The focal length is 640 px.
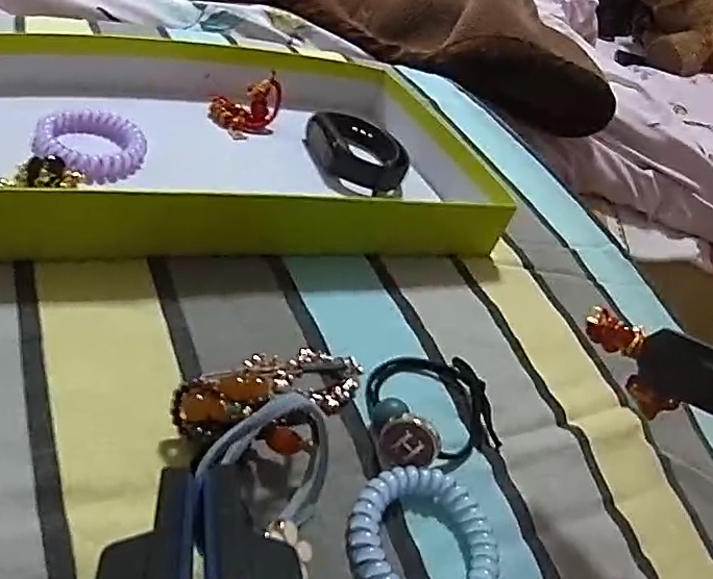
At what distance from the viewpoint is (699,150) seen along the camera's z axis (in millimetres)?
849

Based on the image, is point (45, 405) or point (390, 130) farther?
point (390, 130)

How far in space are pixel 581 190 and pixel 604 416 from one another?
1.942 feet

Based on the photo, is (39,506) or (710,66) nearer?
(39,506)

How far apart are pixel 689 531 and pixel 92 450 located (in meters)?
0.250

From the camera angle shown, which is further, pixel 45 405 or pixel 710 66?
pixel 710 66

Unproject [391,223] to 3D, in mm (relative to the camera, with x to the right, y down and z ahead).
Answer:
(16, -30, 289)

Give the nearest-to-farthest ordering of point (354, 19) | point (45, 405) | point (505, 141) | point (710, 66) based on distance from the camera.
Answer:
point (45, 405)
point (505, 141)
point (354, 19)
point (710, 66)

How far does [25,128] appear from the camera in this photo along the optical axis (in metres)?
0.274

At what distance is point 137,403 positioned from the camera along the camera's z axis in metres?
0.188

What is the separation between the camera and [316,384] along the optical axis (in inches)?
8.83

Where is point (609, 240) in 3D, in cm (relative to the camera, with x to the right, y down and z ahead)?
(17.6, -3.4, 41.7)

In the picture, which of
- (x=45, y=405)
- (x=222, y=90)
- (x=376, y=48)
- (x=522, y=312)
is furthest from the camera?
(x=376, y=48)

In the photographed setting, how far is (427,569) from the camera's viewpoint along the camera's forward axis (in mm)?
186

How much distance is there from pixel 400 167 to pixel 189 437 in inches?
8.15

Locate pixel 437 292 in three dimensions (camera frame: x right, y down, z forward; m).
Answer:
(0.038, 0.001, 0.300)

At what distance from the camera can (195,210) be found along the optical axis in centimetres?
23.3

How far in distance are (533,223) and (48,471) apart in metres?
0.325

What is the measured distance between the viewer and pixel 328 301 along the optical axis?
26.3 cm

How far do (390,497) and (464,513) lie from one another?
2.8 centimetres

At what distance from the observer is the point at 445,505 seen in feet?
0.662

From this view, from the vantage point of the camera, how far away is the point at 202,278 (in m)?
0.244

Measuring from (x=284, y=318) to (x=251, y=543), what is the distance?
0.153 metres
